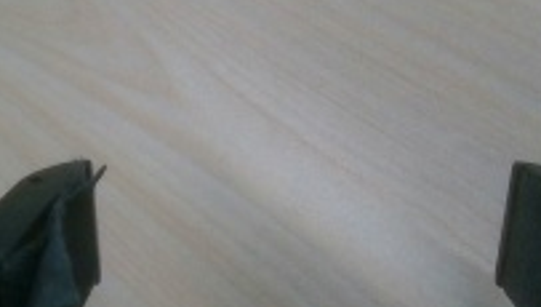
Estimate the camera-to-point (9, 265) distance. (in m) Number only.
0.063
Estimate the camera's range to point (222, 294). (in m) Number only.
0.128
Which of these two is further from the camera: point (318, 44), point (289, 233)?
point (318, 44)
